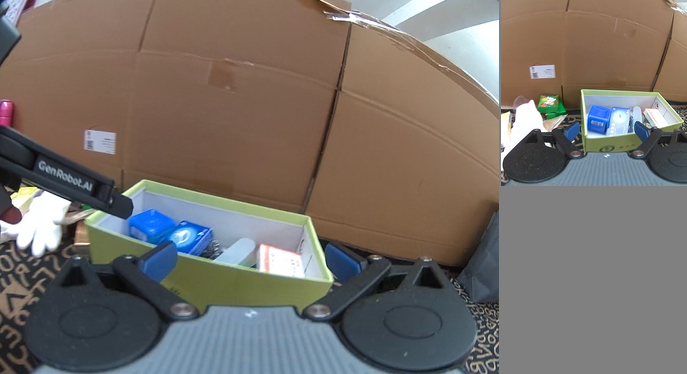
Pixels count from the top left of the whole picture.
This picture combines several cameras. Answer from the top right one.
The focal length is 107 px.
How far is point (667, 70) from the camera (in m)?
0.364
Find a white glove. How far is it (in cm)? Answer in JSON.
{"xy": [526, 118], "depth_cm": 21.1}
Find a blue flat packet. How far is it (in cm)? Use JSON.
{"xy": [618, 120], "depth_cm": 27.6}
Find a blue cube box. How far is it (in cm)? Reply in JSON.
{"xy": [598, 119], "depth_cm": 26.1}
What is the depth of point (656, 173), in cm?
4.1
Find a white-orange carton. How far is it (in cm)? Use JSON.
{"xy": [655, 117], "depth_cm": 29.8}
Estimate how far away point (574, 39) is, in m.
0.238
